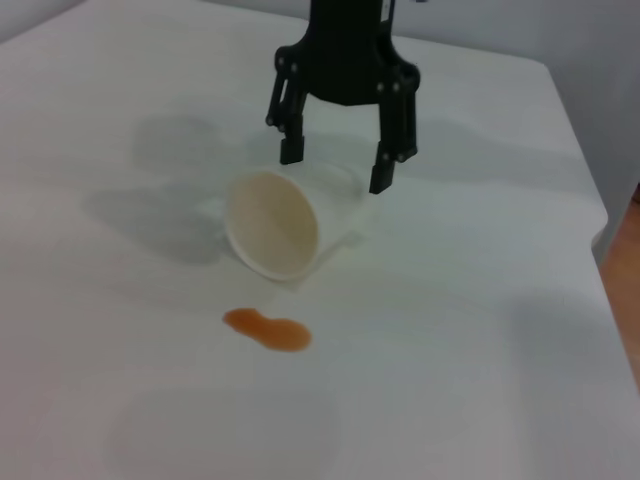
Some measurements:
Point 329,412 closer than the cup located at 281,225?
yep
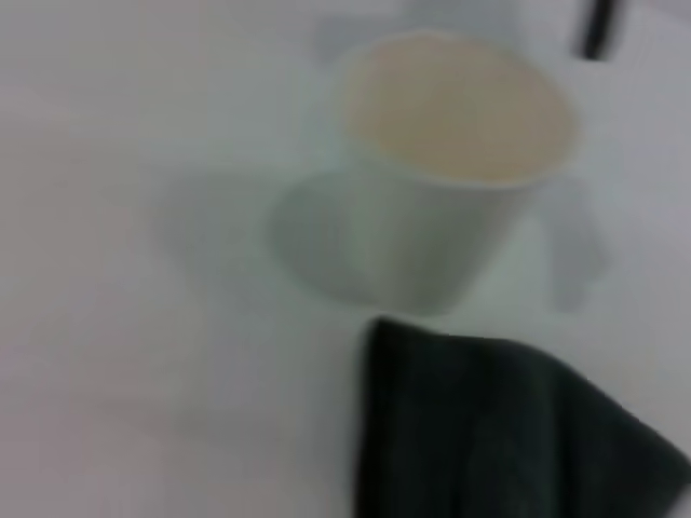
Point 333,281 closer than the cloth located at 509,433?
nope
